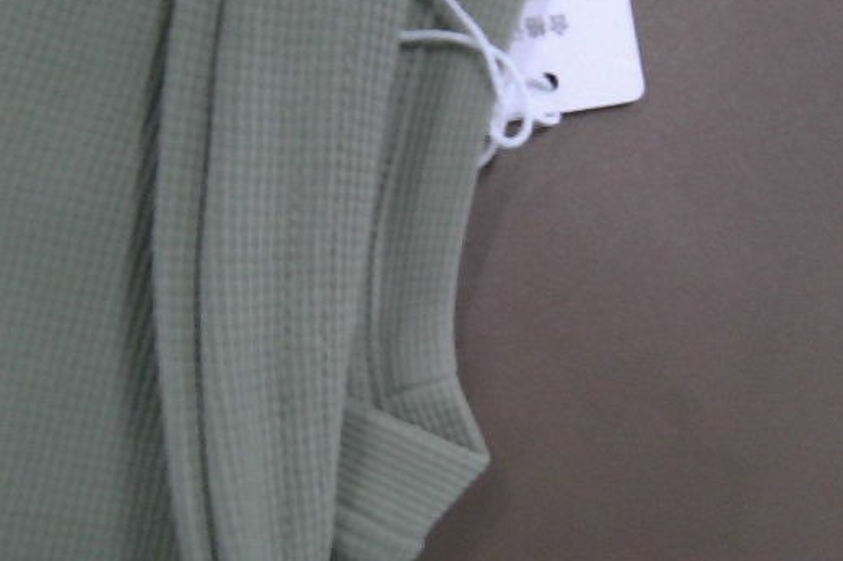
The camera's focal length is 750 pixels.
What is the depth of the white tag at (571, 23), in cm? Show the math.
Actual size ≈ 2.5 cm
Opposite edges: (514, 33), (630, 13)
Size in pixels = √((630 - 514)² + (33 - 13)²) = 118 px
Depth = focal length × actual size / size in pixels = 750 × 2.5 / 118 = 15.9 cm
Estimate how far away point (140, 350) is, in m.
0.133
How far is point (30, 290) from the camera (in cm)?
13.0
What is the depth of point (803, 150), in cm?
16.3
